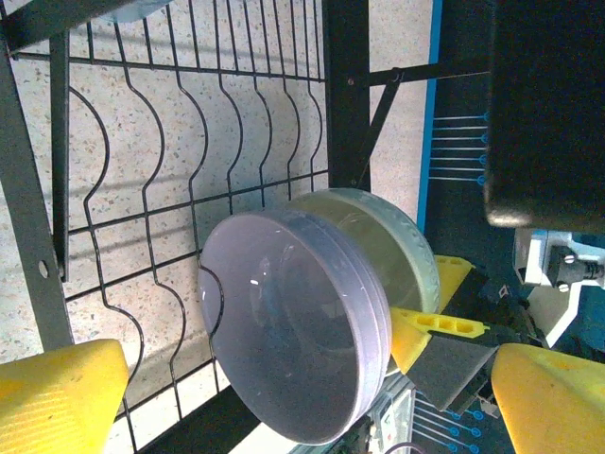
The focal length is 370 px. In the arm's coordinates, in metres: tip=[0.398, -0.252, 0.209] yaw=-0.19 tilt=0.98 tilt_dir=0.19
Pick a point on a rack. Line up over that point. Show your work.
Rack: at (211, 111)
Going straight down, the gripper lands at: (33, 254)
Error right in the image ~ 0.128 m
Error up in the image ~ 0.093 m
Image right, in the arm's axes = (cos(yaw), sin(yaw)) = (cos(-0.19), sin(-0.19)) = (0.982, -0.189)
Image up, in the arm's axes = (-sin(yaw), cos(yaw)) = (0.189, 0.982)
Move = error right * image right + error up * image up = 0.128 * (0.982, -0.189) + 0.093 * (0.189, 0.982) = (0.143, 0.067) m
New position = tip + move = (0.398, -0.252) + (0.143, 0.067) = (0.541, -0.185) m
Length of the move = sqrt(0.143**2 + 0.067**2) = 0.158 m
Lined up before moving (within 0.02 m)? 0.158 >= 0.02, so no
